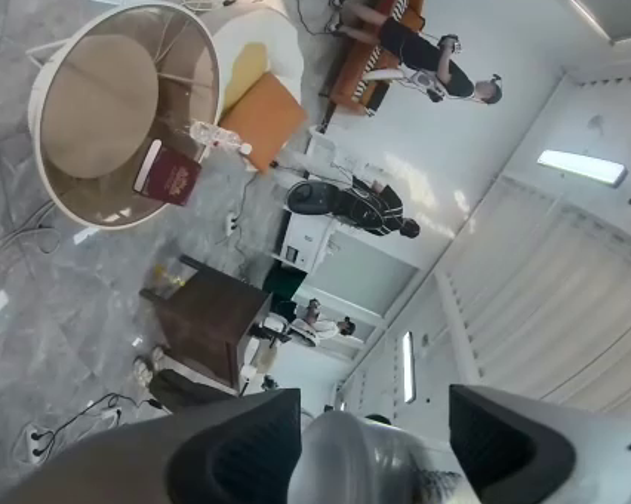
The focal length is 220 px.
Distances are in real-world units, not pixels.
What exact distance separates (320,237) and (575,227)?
3299 mm

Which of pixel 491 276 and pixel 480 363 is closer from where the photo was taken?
pixel 480 363

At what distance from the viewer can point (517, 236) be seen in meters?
2.013

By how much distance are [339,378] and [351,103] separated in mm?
6505

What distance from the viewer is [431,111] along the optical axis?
268.6cm

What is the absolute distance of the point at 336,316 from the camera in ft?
16.394

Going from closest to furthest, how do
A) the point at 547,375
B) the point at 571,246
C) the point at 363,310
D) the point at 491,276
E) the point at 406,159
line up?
the point at 547,375 < the point at 571,246 < the point at 491,276 < the point at 406,159 < the point at 363,310

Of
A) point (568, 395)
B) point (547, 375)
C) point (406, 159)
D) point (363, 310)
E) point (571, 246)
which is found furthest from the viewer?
point (363, 310)

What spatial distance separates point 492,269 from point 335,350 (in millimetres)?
4536

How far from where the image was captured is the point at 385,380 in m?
3.733

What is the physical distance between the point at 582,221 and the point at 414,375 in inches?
105.44

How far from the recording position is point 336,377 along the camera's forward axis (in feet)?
19.475

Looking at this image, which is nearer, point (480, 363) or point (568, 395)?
point (568, 395)

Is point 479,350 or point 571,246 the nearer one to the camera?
point 571,246

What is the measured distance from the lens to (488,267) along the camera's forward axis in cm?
237.7

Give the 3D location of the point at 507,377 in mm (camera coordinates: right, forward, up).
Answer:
(1699, 1350, -1150)

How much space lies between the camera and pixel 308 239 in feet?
12.016

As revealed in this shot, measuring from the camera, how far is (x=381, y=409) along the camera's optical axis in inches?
131.85

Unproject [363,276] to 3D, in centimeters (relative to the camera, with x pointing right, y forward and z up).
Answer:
(93.9, 434.2, -48.2)

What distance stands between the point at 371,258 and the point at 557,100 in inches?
163.86

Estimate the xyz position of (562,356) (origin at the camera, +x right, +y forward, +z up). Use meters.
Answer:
(1.821, 0.912, -0.776)

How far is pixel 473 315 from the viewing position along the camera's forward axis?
7.444 feet

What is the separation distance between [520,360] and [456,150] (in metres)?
2.970
